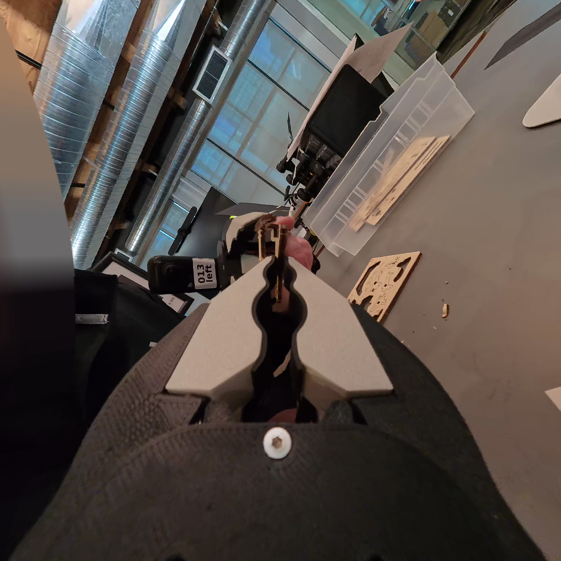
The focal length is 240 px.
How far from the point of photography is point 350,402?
6.2 cm

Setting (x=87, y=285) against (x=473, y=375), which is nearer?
(x=473, y=375)

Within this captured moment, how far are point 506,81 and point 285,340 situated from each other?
0.474 meters

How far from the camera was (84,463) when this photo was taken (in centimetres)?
4.9

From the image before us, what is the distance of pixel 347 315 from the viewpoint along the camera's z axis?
0.293 feet

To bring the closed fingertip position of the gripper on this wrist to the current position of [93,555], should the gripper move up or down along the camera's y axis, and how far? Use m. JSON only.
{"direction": "down", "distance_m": 0.057}

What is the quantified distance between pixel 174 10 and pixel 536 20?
3.443 m

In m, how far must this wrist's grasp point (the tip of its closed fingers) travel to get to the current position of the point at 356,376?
0.097

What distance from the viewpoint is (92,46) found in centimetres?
195.9

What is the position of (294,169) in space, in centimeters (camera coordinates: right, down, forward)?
(7.4, -56.3, 119.8)

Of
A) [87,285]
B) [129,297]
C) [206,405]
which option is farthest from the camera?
[129,297]

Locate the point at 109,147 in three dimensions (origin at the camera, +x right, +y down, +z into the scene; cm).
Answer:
(-202.1, -157.3, 277.6)

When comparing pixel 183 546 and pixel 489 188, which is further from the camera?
pixel 489 188

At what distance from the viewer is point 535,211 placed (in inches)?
6.98

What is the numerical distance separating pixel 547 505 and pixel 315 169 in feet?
4.057

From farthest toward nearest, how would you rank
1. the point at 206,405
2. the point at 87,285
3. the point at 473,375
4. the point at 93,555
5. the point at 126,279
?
the point at 126,279, the point at 87,285, the point at 473,375, the point at 206,405, the point at 93,555

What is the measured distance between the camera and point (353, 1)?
12.249 ft

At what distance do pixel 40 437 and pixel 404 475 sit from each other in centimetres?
28.7

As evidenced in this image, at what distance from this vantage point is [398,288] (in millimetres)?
258

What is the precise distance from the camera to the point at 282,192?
495.1 centimetres

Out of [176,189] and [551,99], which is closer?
[551,99]

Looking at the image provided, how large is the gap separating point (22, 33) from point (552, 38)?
3.593 metres

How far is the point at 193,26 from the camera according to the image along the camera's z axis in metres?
2.645

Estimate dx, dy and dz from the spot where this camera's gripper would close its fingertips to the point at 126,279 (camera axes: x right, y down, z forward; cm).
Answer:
(-48.0, 1.3, 58.1)

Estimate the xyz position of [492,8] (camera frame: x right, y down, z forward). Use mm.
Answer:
(2450, -3138, 2716)

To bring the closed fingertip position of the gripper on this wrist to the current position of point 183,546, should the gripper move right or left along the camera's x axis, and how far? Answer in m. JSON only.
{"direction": "left", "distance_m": 0.016}

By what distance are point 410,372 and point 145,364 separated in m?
0.078
